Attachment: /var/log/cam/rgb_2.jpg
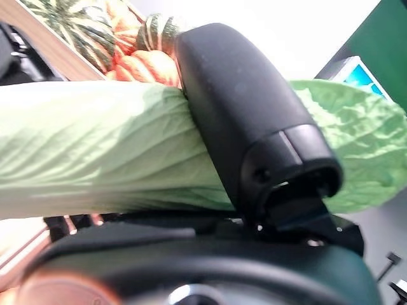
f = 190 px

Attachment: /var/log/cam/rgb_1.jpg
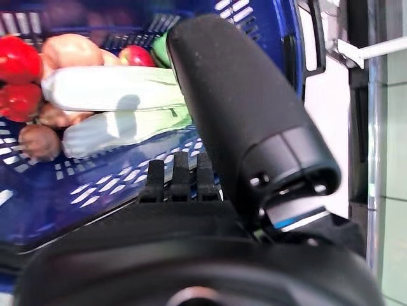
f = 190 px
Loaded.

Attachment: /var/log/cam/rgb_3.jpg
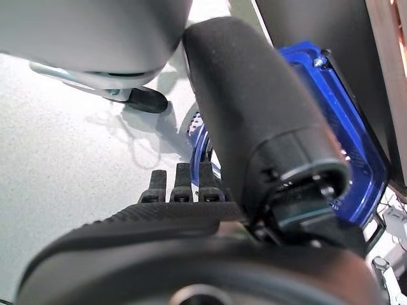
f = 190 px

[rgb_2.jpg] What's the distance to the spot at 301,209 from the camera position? 5.6 centimeters.
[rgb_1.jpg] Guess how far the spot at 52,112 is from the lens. 29.1 centimeters.
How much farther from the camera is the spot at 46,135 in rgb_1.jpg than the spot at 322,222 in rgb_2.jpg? 22.5 centimeters.
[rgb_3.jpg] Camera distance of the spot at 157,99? 53.0 centimeters.
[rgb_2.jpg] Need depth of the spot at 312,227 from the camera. 5.5 centimeters.
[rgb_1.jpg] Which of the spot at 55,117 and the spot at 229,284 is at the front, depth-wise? The spot at 229,284.
